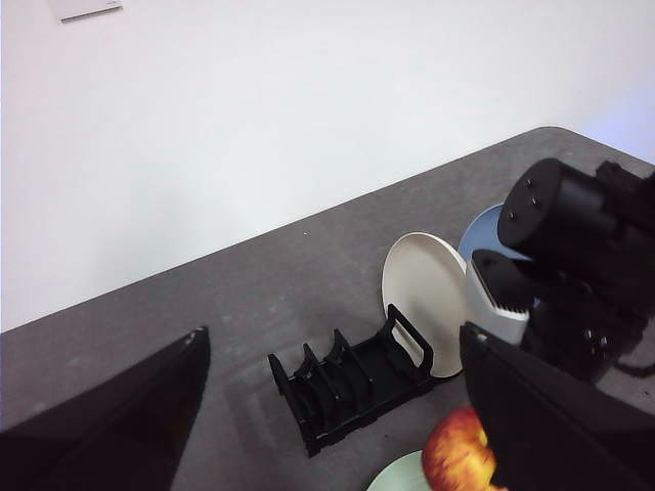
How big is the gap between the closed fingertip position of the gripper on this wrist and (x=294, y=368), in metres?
0.61

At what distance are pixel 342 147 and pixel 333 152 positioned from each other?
0.075 ft

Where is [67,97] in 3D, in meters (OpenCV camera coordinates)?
(-0.406, -0.225, 0.707)

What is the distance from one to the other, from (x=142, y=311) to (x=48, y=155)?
0.30 meters

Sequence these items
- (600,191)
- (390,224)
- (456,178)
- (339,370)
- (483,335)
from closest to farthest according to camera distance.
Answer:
(483,335) < (600,191) < (339,370) < (390,224) < (456,178)

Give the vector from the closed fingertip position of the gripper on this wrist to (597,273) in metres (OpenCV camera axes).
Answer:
(0.158, -0.010, 0.149)

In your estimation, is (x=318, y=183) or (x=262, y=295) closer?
(x=262, y=295)

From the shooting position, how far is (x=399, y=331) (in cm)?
70.6

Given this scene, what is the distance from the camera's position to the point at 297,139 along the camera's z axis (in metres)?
0.92

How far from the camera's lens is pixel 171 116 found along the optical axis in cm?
78.7

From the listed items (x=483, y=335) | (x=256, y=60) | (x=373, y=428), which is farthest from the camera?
(x=256, y=60)

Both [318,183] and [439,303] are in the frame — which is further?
[318,183]

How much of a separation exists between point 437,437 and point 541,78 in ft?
3.32

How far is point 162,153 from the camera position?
0.82 meters

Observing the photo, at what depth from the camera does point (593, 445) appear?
3.01 inches

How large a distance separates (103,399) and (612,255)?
0.915ft

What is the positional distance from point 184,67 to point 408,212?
1.697ft

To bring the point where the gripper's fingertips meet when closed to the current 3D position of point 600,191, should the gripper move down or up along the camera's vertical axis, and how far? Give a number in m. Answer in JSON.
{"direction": "up", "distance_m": 0.059}

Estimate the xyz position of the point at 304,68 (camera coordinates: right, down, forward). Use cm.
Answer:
(-5.6, -32.4, 84.6)

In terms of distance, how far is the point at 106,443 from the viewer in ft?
0.27

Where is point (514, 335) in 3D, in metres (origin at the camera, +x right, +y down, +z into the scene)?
(0.118, 0.058, 0.307)

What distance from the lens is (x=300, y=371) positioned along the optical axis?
2.210 ft

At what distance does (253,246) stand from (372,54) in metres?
0.45

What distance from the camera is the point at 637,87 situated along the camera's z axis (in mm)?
1293

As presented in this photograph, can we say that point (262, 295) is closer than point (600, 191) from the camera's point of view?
No

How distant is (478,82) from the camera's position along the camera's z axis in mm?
1046

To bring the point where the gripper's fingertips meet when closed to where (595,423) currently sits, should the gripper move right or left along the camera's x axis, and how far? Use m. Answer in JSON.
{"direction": "right", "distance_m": 0.044}
